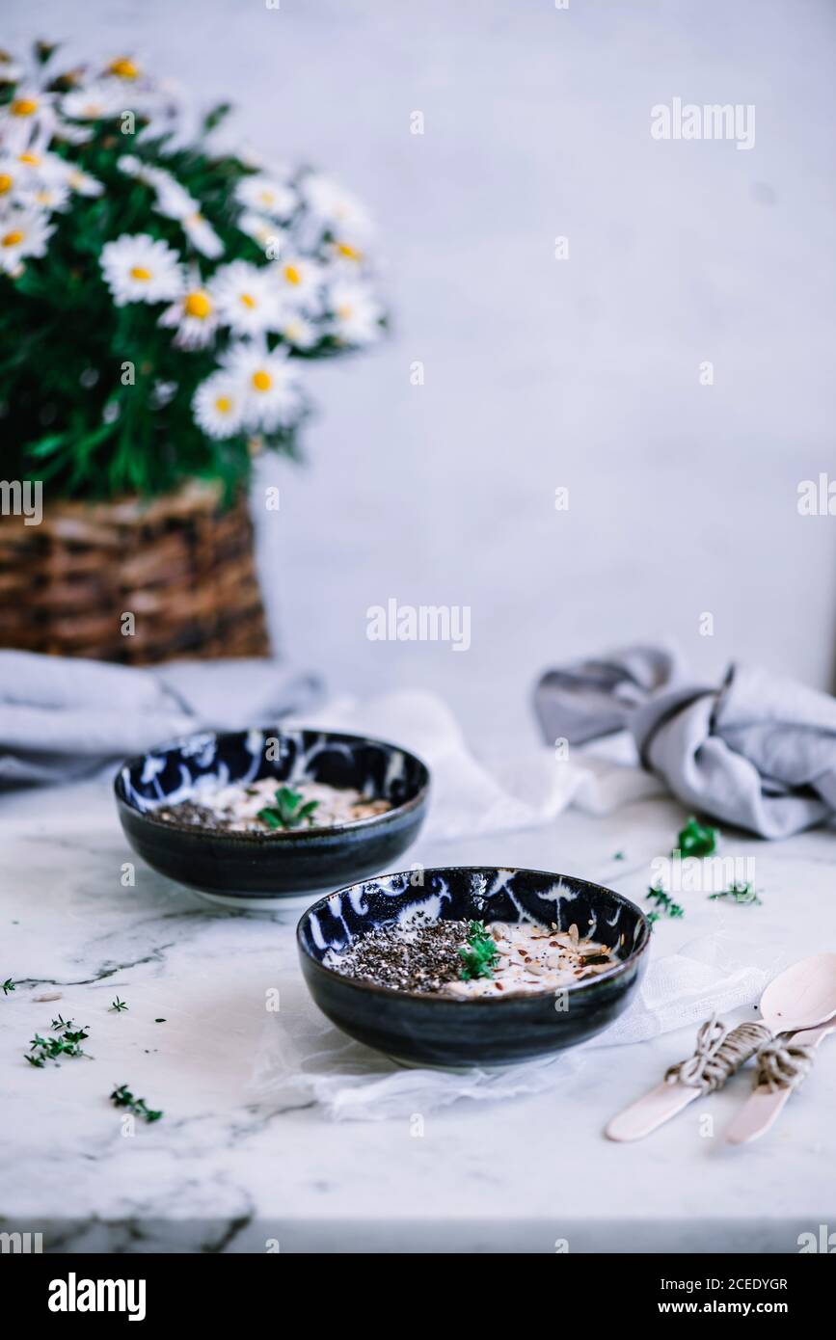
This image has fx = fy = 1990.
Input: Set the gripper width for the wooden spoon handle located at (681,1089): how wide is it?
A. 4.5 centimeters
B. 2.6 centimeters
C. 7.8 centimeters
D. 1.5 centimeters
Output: D
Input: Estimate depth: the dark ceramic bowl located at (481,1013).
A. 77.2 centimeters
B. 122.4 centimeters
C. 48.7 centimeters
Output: A
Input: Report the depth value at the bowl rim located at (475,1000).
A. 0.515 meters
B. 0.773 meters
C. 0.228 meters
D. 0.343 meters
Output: B
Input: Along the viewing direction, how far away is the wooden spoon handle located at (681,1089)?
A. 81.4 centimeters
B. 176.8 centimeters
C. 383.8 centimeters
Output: A
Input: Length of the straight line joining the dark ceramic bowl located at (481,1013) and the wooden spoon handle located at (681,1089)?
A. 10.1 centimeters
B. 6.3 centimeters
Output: A
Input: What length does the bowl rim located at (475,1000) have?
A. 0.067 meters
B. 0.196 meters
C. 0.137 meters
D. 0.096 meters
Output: C
